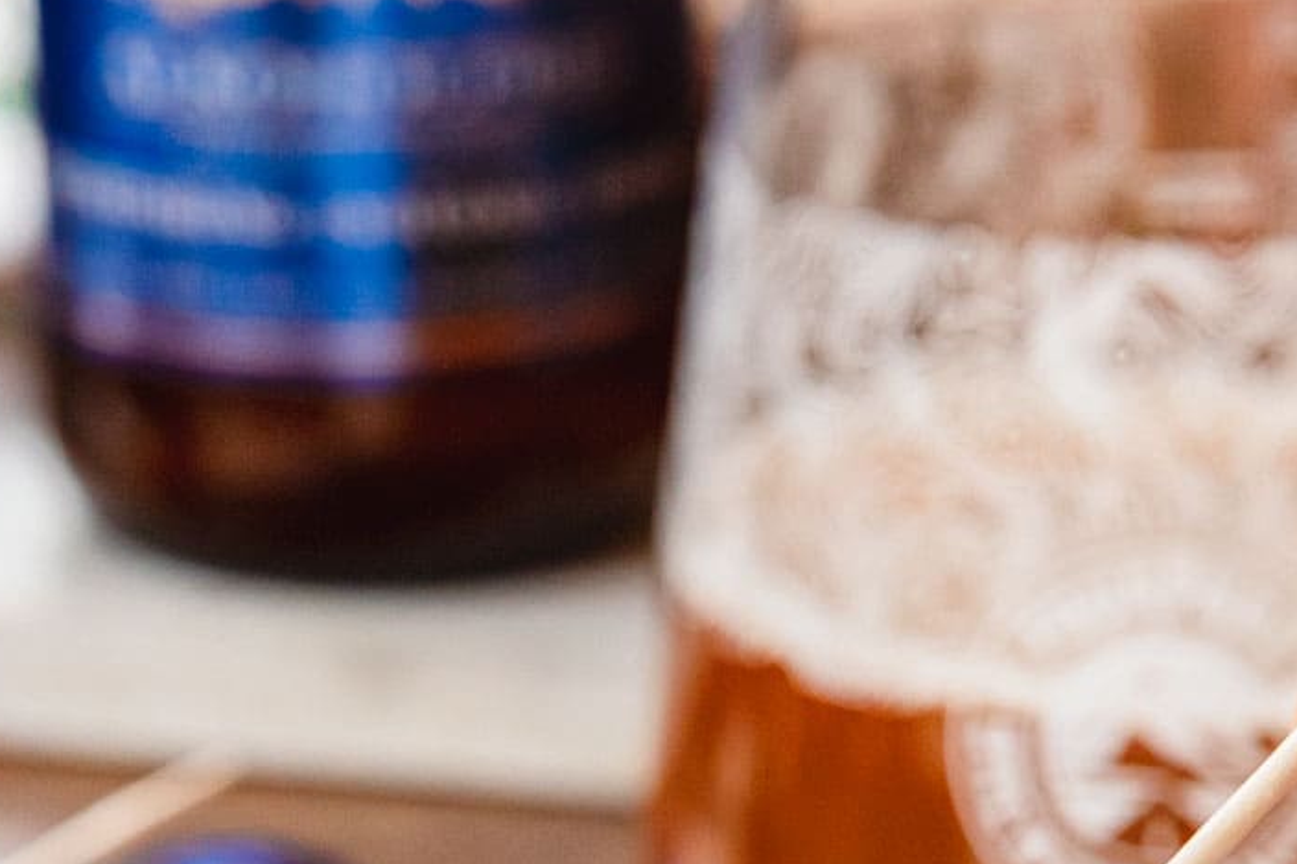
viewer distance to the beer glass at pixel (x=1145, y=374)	420 millimetres
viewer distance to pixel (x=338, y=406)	550 millimetres
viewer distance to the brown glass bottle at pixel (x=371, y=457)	558 millimetres
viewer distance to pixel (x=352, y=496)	561 millimetres
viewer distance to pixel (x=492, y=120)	540 millimetres
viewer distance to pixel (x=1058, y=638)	406 millimetres
